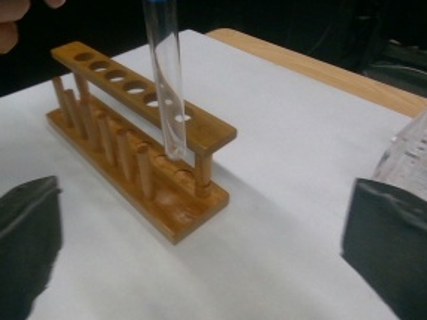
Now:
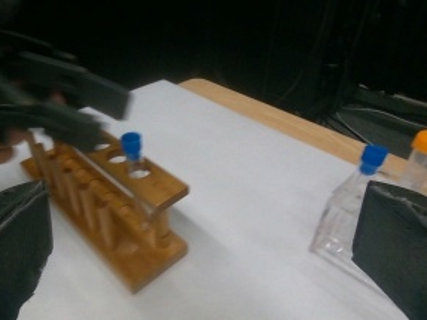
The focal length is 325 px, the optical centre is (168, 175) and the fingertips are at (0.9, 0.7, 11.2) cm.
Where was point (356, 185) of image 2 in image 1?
[424, 128]
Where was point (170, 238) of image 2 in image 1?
[211, 188]
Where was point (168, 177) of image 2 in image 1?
[214, 120]
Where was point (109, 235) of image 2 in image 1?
[147, 184]
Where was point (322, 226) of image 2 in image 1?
[377, 175]
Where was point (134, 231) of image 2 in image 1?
[172, 181]
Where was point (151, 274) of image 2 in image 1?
[191, 224]
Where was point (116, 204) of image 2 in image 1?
[151, 155]
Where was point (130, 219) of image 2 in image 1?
[166, 169]
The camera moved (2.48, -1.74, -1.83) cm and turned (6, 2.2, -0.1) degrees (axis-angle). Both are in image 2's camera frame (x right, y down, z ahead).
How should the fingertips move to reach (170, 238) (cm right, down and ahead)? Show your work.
Match in image 1: (211, 188)
Lens distortion: small
Corrected for the turn = (211, 188) rotated by (-6, -2.2, 0.1) degrees = (199, 222)
Shift in x = 199 - 170 = 29 px
Pixels from centre = 199 - 168 = 31 px
Depth = (focal length * move right - pixels from centre * move ahead) / shift = (325 * 2.48 - 31 * (-1.83)) / 29 = (806 - (-56.73)) / 29 = 862.73 / 29 = 29.7 cm
Right of the camera = (x - centre x) * depth / focal length = (170 - 168) * 29.7 / 325 = 0.2 cm
Down from the camera = (y - centre y) * depth / focal length = (238 - 175) * 29.7 / 325 = 5.8 cm
From the fingertips = (right, down, depth) - fingertips = (0.2, 5.8, 29.7) - (0.9, 0.7, 11.2) = (-0.7, 5.1, 18.5) cm
Between the fingers? no
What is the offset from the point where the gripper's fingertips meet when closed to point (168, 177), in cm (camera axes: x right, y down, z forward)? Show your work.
Match in image 1: (214, 120)
Lens distortion: small
Corrected for the turn = (214, 120) rotated by (-6, -2.2, 0.1) degrees = (201, 155)
Shift in x = 201 - 168 = 33 px
Pixels from centre = 201 - 168 = 33 px
Depth = (focal length * move right - pixels from centre * move ahead) / shift = (325 * 2.48 - 33 * (-1.83)) / 33 = (806 - (-60.39)) / 33 = 866.39 / 33 = 26.3 cm
Right of the camera = (x - centre x) * depth / focal length = (168 - 168) * 26.3 / 325 = 0.0 cm
Down from the camera = (y - centre y) * depth / focal length = (177 - 175) * 26.3 / 325 = 0.2 cm
From the fingertips = (right, down, depth) - fingertips = (0.0, 0.2, 26.3) - (0.9, 0.7, 11.2) = (-0.9, -0.5, 15.1) cm
Between the fingers? no
